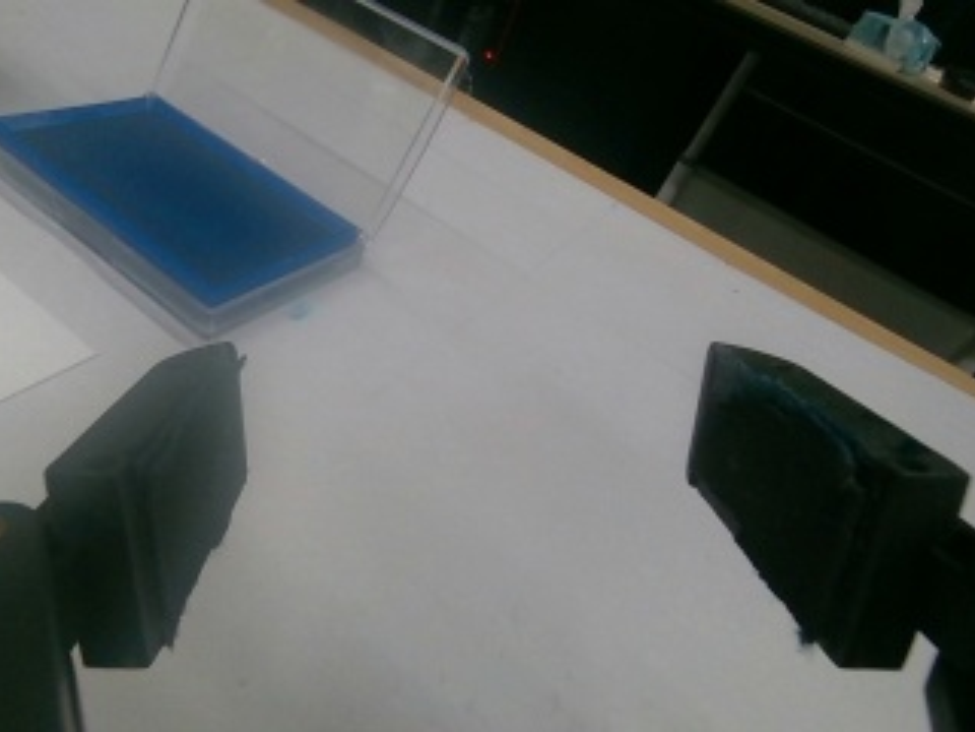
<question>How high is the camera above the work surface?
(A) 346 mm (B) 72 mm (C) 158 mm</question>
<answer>(C) 158 mm</answer>
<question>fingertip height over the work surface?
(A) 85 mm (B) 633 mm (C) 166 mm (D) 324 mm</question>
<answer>(A) 85 mm</answer>
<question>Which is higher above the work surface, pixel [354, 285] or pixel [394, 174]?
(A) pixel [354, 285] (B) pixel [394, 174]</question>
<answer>(B) pixel [394, 174]</answer>
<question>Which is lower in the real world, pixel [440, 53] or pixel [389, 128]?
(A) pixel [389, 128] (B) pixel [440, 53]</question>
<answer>(A) pixel [389, 128]</answer>
